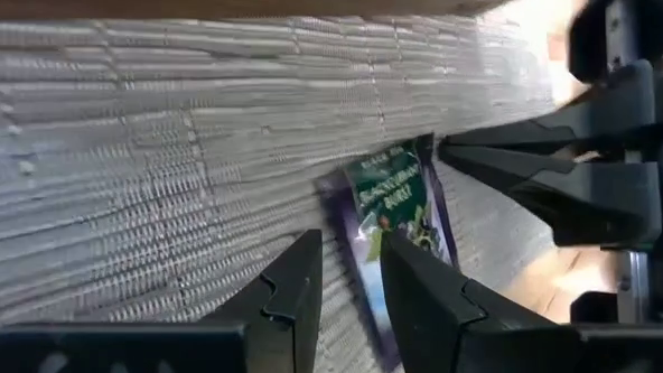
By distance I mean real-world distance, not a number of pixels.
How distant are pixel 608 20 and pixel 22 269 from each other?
0.245 metres

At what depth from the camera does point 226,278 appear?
0.088 metres

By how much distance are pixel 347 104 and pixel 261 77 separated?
33mm

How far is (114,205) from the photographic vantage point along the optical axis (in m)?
0.072

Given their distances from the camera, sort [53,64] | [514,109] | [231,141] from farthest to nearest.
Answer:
[514,109] → [231,141] → [53,64]

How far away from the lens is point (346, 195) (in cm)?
11.6

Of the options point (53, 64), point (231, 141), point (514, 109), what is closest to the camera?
point (53, 64)

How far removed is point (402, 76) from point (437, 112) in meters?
0.026

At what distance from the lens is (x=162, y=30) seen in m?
0.081

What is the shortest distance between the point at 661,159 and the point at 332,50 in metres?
0.129

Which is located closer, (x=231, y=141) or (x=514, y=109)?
(x=231, y=141)

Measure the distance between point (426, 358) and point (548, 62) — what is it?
26.2 cm

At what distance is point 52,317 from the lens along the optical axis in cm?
6.5

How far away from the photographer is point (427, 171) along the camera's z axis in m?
0.146

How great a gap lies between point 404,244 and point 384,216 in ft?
0.105

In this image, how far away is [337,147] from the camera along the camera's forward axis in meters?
0.115

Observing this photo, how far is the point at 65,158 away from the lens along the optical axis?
0.067 meters

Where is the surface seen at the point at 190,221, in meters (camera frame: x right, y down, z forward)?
(-0.032, 0.008, 0.082)

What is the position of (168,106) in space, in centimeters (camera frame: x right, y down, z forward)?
(-3.7, -1.8, 8.0)

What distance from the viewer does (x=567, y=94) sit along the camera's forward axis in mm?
283

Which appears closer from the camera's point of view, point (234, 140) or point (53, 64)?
point (53, 64)

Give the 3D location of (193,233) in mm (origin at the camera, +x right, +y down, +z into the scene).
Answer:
(-32, 11, 83)

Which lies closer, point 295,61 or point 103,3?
point 103,3
